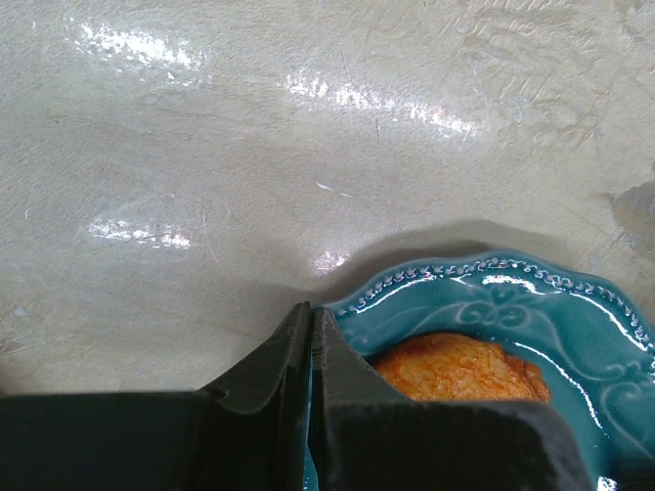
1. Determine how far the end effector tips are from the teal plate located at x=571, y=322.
105 millimeters
